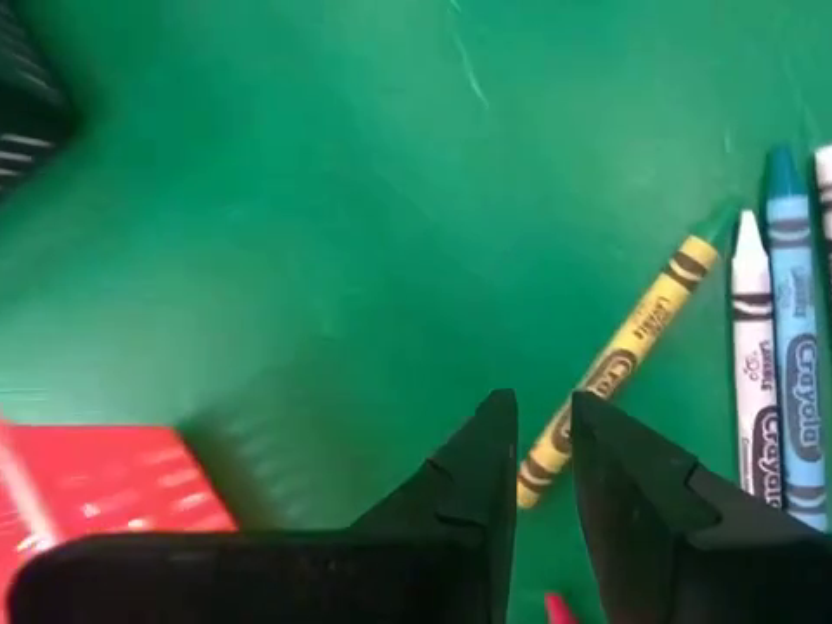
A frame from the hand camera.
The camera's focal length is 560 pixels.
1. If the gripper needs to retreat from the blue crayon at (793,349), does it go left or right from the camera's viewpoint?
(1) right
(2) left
2
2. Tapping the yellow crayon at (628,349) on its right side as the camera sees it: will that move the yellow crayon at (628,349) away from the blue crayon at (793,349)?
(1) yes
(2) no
1
